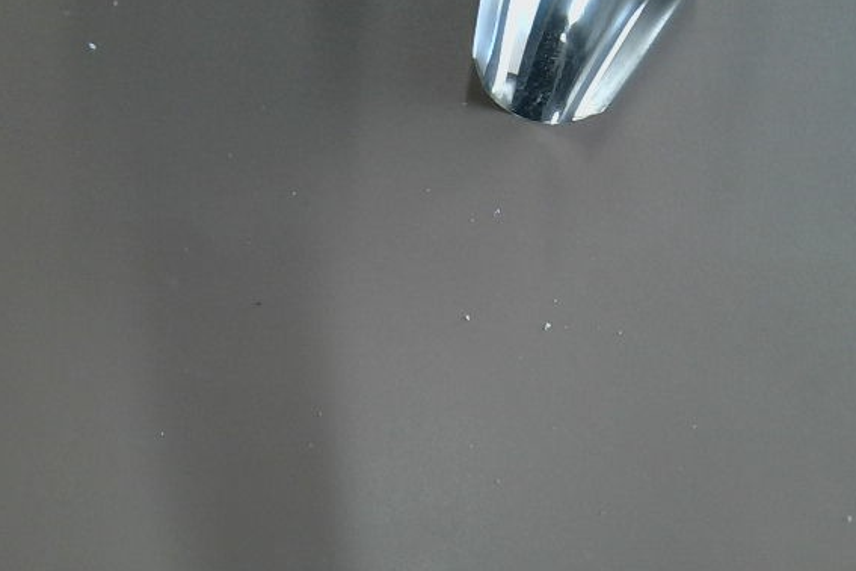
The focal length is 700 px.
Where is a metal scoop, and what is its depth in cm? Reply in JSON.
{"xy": [574, 38], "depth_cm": 31.8}
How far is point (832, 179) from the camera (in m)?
0.345
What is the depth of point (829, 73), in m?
0.339
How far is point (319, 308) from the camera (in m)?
0.356
